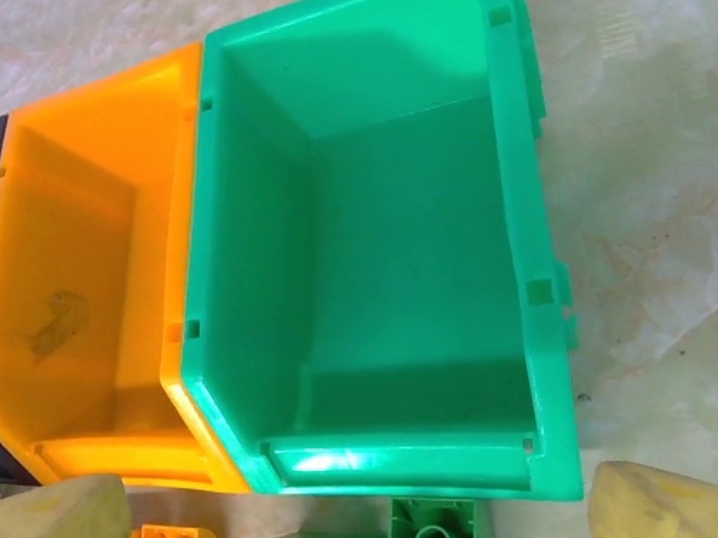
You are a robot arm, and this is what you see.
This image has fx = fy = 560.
range to the spot at (387, 167):
11 inches
distance the spot at (643, 137) to the spot at (19, 171):
11 inches
distance from the spot at (387, 167) to the spot at (13, 0):
16 inches
lens-to-spot at (13, 0) distance:
18 inches
range the spot at (550, 260) to the spot at (386, 250):
4 inches
lens-to-spot at (176, 277) distance:
8 inches
